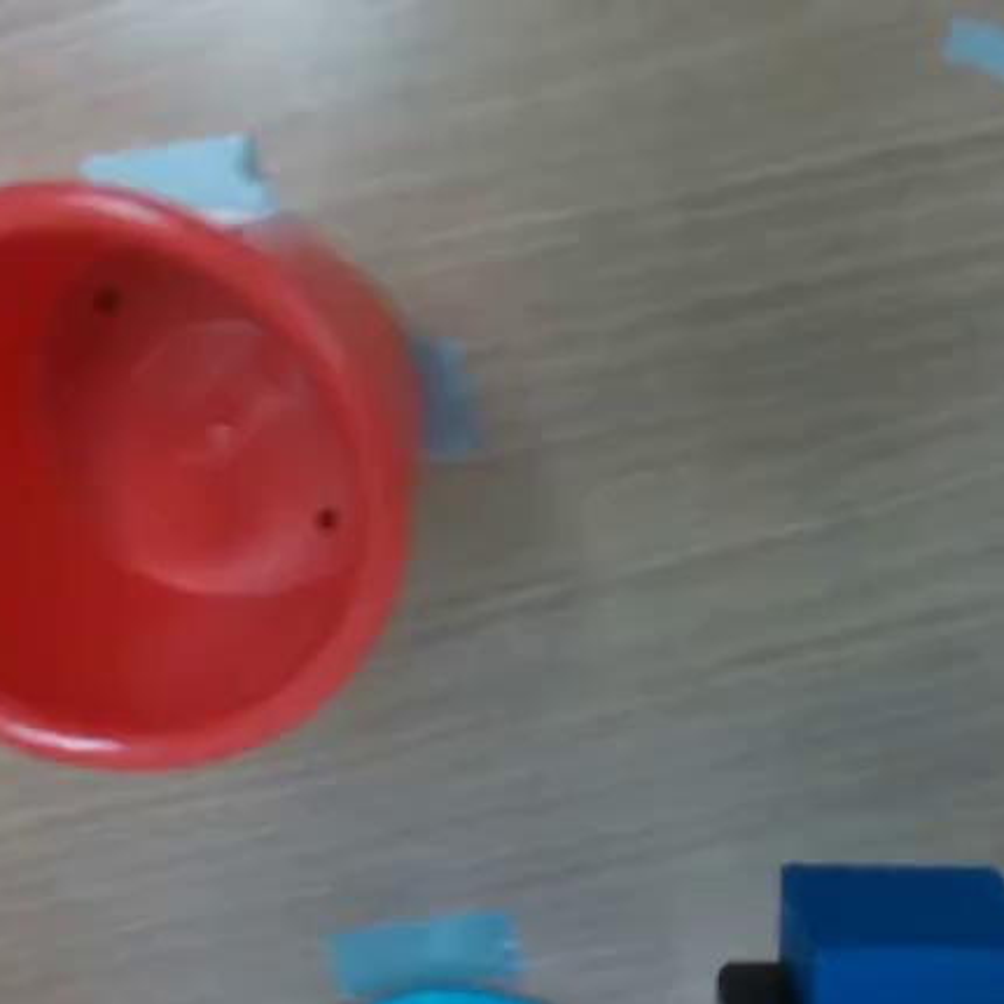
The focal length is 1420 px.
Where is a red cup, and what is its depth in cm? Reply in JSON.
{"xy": [145, 409], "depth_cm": 28.8}
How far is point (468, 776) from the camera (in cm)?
31.8
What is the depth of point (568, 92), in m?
0.273
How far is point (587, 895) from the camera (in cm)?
32.6
